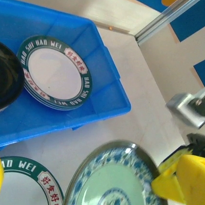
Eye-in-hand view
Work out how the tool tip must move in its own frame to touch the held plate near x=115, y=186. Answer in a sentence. The move that takes the tool tip to the held plate near x=115, y=186, in its own frame, is 0.031 m to the right, 0.115 m down and 0.078 m forward.
